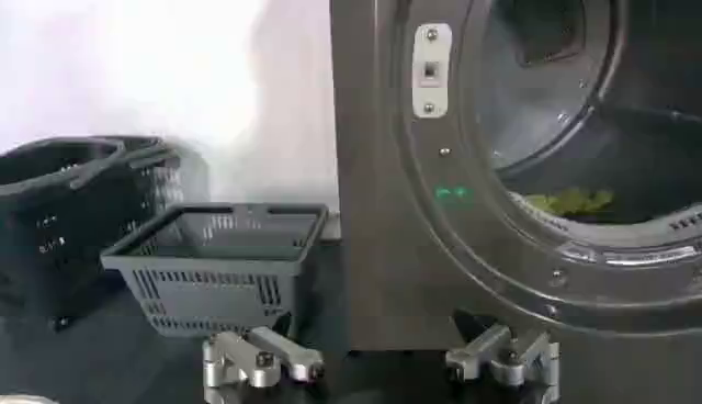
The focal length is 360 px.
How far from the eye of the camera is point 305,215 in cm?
54.9

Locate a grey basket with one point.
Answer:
[219,264]

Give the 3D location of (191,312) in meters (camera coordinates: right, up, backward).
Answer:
(-0.202, -0.132, -0.453)

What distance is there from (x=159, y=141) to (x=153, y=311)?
0.29 metres

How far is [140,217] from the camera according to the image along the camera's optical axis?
59.4 cm

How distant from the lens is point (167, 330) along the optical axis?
471 mm

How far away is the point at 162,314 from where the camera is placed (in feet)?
1.51

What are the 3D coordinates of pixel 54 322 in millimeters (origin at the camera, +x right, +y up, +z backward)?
(-404, -156, -487)

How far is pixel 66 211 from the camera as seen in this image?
1.553ft

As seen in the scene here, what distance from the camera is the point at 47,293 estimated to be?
18.55 inches

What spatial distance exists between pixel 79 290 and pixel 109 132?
0.27 m

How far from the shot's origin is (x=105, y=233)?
53.6 cm

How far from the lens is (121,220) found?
1.830 ft
